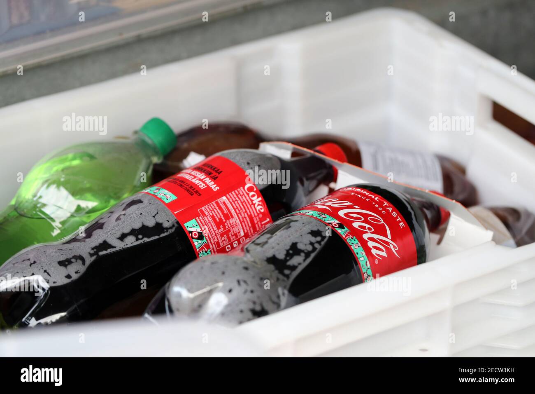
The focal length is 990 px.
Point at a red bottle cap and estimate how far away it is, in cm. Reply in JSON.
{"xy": [332, 153], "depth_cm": 79.9}
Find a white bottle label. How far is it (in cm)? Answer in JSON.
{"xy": [403, 165], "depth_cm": 88.0}
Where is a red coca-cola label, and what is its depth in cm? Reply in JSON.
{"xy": [214, 204], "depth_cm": 70.6}
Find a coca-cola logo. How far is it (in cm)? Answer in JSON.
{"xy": [363, 224], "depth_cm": 69.0}
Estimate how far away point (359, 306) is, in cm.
63.7
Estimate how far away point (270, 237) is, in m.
0.693
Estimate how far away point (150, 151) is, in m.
0.841
